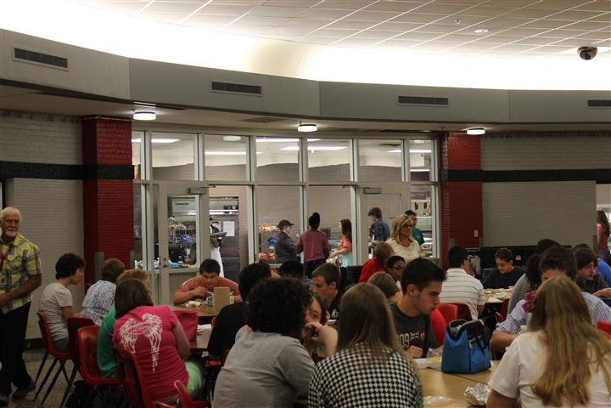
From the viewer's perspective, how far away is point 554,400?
278 cm

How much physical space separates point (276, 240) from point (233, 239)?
71 centimetres

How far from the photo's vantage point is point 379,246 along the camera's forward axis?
26.7ft

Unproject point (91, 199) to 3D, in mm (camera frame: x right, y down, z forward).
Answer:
(-2991, -65, 10898)

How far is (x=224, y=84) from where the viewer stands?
34.2ft

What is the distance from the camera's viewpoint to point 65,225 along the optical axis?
1085cm

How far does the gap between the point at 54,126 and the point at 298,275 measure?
5263 mm

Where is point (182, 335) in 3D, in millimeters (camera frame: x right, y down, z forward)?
(-789, 838, 4988)

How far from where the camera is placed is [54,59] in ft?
27.3

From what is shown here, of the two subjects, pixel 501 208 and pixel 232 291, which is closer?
pixel 232 291

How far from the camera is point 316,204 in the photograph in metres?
13.4

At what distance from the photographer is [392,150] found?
46.5 ft

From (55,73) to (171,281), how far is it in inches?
178

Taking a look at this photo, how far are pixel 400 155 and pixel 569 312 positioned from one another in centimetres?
1144

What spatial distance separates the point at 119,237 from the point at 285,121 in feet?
9.95

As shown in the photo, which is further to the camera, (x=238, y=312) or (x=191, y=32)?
(x=191, y=32)

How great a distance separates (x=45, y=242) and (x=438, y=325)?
6991 millimetres

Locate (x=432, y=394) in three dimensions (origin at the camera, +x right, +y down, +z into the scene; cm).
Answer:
(62, 94, 383)

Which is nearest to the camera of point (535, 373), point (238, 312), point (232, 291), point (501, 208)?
point (535, 373)

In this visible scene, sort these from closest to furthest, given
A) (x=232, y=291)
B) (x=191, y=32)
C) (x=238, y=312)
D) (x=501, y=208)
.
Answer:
(x=238, y=312), (x=232, y=291), (x=191, y=32), (x=501, y=208)

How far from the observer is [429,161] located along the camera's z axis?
14.4 m

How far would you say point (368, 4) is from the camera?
880 cm
